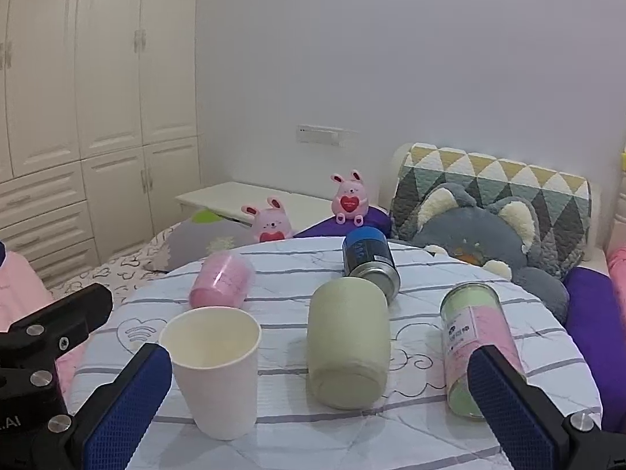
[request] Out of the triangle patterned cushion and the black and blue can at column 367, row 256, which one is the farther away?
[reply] The triangle patterned cushion
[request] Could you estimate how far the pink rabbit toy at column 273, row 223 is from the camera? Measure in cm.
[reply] ~81.0 cm
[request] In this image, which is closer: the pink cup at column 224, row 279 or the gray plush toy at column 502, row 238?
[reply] The pink cup
